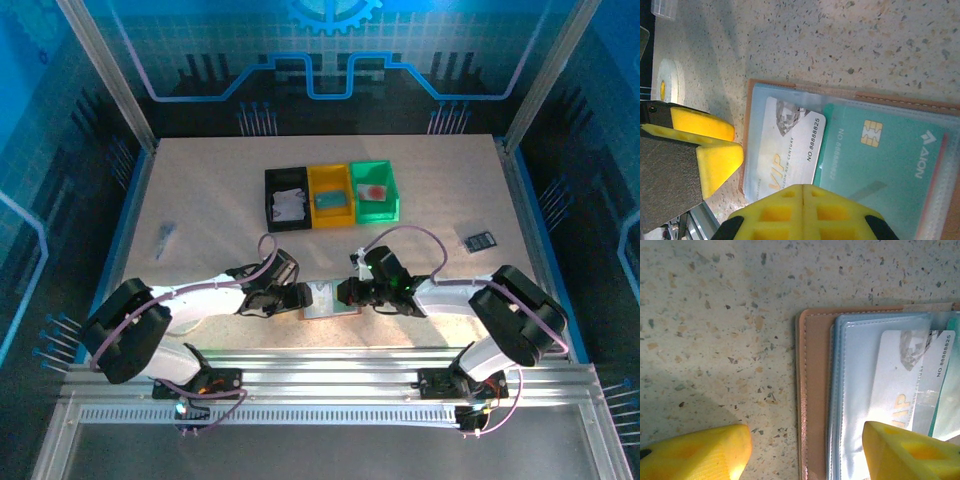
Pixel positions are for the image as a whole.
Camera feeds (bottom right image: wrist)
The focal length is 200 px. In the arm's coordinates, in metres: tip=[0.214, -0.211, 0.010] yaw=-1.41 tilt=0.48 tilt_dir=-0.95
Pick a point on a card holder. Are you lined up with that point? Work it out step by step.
Card holder: at (815, 390)
Spot straight below the gripper: (800, 427)
Error right in the image ≈ 0.008 m
Error up in the image ≈ 0.019 m
Image right, in the arm's axes = (cos(yaw), sin(yaw)) = (cos(-1.41), sin(-1.41)) = (0.160, -0.987)
Image up, in the arm's axes = (-sin(yaw), cos(yaw)) = (0.987, 0.160)
Move = error right * image right + error up * image up = 0.008 * (0.160, -0.987) + 0.019 * (0.987, 0.160) = (0.020, -0.005) m
New position = tip + move = (0.214, -0.211) + (0.020, -0.005) = (0.234, -0.216) m
Length of the move = sqrt(0.020^2 + (-0.005)^2) = 0.021 m
Lined up (within 0.02 m)? 0.021 >= 0.02, so no
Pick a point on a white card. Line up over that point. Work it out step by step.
White card: at (900, 375)
Spot straight below the gripper: (800, 427)
Error right in the image ≈ 0.055 m
Error up in the image ≈ 0.021 m
Image right, in the arm's axes = (cos(yaw), sin(yaw)) = (cos(-1.41), sin(-1.41)) = (0.160, -0.987)
Image up, in the arm's axes = (-sin(yaw), cos(yaw)) = (0.987, 0.160)
Move = error right * image right + error up * image up = 0.055 * (0.160, -0.987) + 0.021 * (0.987, 0.160) = (0.030, -0.051) m
New position = tip + move = (0.214, -0.211) + (0.030, -0.051) = (0.244, -0.262) m
Length of the move = sqrt(0.030^2 + (-0.051)^2) = 0.059 m
Lined up before the move (within 0.02 m)? 0.059 >= 0.02, so no
